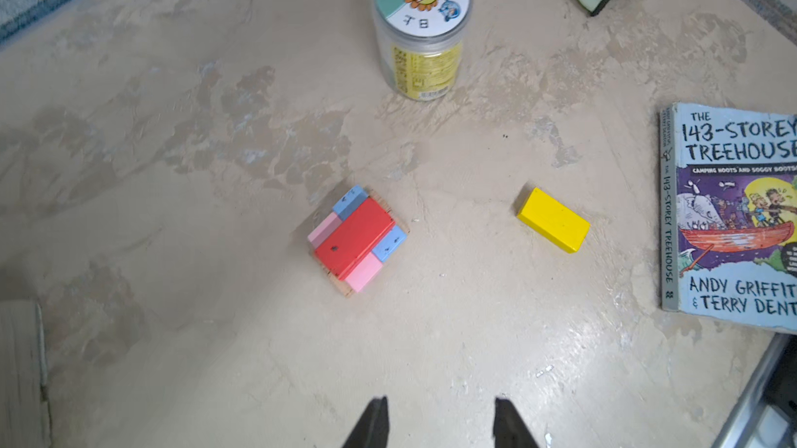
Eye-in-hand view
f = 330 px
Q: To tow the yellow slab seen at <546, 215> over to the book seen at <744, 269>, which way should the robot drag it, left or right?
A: right
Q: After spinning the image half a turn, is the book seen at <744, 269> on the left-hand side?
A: yes
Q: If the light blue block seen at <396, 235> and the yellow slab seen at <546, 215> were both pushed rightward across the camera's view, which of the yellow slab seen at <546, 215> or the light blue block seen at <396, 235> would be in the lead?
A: the yellow slab
